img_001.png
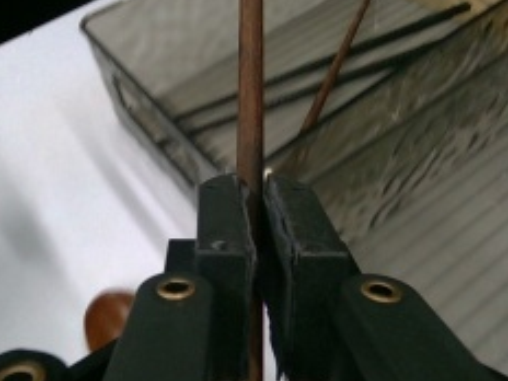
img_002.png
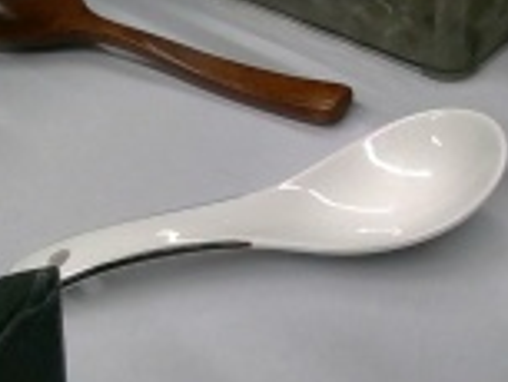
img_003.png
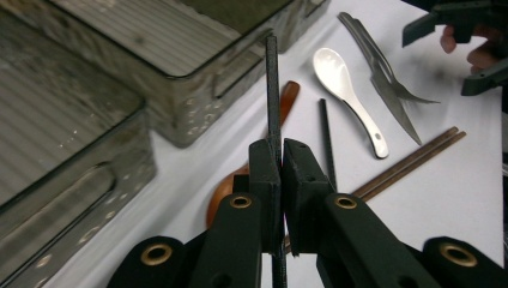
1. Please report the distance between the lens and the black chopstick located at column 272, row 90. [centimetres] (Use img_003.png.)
about 11.2 centimeters
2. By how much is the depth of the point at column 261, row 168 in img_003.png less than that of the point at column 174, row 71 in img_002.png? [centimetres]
17.2 centimeters
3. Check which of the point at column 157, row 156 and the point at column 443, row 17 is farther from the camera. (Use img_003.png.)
the point at column 443, row 17
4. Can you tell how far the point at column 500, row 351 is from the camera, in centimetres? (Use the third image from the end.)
about 21.6 centimeters
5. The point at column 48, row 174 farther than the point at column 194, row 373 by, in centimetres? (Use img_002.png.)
about 6.3 centimeters
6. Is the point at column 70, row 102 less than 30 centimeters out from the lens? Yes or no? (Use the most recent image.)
yes
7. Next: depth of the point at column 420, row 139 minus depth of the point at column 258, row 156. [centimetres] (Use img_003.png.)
about 17.8 centimeters
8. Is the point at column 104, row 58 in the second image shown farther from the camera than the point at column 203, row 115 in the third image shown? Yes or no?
yes
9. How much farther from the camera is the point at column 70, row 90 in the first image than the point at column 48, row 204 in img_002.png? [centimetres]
13.1 centimeters
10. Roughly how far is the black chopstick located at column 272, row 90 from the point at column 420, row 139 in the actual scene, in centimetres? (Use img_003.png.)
about 22.9 centimeters
